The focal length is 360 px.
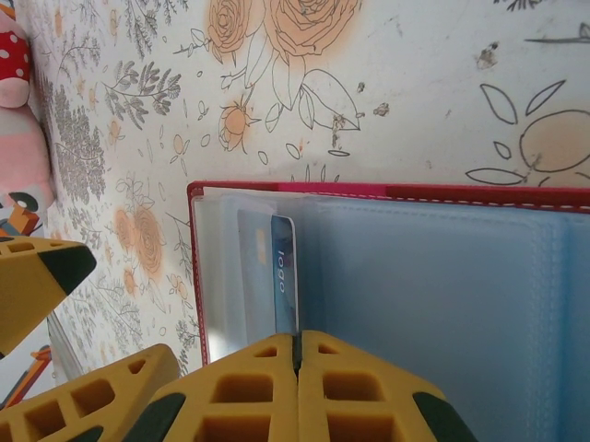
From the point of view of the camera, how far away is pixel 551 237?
0.063m

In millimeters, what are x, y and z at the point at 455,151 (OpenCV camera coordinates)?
(36, -15, 80)

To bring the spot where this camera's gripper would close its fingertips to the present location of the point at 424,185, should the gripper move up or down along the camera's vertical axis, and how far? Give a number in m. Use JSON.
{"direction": "up", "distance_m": 0.042}

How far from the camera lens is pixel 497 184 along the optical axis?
75mm

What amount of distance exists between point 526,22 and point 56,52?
0.365 meters

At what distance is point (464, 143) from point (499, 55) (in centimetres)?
1.8

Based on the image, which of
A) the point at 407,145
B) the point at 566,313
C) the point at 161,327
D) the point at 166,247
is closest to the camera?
the point at 566,313

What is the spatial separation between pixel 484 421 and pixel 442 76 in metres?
0.077

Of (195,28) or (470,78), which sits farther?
(195,28)

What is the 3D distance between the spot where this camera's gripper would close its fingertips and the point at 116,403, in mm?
54

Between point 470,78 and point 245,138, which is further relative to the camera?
point 245,138

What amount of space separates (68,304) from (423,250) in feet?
1.617

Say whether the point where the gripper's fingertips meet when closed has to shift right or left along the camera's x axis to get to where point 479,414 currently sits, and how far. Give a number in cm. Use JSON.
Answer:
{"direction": "right", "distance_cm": 4.0}

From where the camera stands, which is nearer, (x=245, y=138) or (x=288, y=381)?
(x=288, y=381)

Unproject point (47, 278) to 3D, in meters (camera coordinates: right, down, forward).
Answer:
(-0.124, 0.029, 0.180)

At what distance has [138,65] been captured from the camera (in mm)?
194

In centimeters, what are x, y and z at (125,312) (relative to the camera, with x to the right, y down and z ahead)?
(-13.1, 7.1, 27.8)

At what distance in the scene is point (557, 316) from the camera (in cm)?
6.5

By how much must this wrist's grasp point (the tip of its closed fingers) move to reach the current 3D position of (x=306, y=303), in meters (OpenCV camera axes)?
(0.003, -0.009, 0.016)

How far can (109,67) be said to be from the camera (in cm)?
22.6

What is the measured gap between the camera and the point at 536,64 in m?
0.067

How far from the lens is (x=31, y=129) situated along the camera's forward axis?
0.369 meters

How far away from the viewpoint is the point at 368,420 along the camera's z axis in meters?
0.058

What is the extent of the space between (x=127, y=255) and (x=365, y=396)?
22.5 cm

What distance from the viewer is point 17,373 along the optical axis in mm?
613

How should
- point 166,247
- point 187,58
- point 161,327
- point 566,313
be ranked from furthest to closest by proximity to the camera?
1. point 161,327
2. point 166,247
3. point 187,58
4. point 566,313
